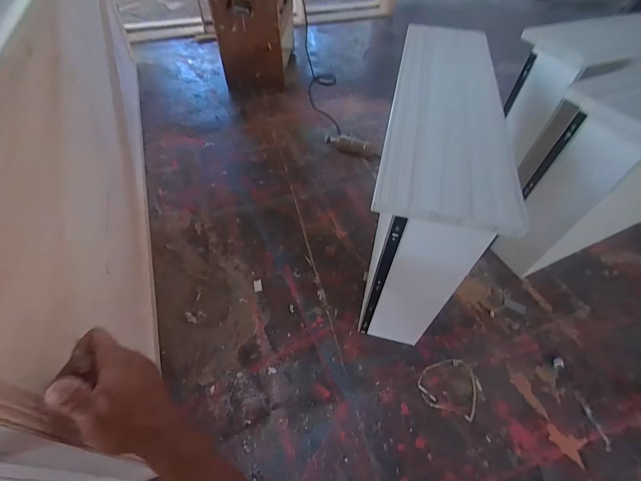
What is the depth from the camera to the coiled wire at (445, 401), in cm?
70.9
